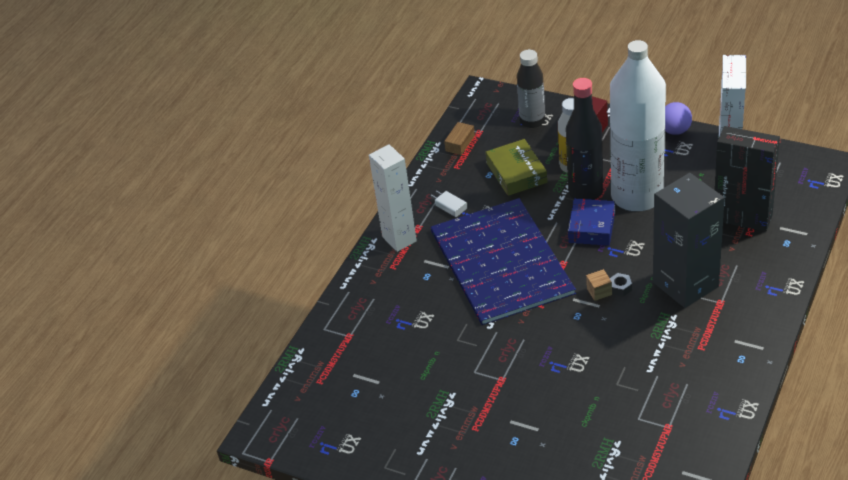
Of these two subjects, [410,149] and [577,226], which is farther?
[410,149]

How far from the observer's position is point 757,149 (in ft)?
7.353

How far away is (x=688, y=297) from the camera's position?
88.08 inches

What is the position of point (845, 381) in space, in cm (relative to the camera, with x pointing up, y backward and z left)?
(-30.4, -309.0, -90.6)

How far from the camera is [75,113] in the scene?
4041mm

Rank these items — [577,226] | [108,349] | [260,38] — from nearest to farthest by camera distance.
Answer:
[577,226]
[108,349]
[260,38]

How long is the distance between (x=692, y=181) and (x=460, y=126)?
1.795ft

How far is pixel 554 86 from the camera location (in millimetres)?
3912

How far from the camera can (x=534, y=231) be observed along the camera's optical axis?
2391 mm

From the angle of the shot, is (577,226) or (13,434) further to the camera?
(13,434)

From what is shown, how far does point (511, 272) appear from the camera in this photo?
2.329 meters

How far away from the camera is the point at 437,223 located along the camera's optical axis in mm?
2445

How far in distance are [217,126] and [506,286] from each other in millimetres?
1812

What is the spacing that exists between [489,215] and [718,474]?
0.630 metres

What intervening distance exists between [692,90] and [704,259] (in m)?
1.717

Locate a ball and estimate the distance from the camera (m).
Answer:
(677, 118), 2.506 m

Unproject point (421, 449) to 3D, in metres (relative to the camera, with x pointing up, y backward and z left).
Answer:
(-0.307, -2.105, 0.004)

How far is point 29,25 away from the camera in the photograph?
437.9 cm
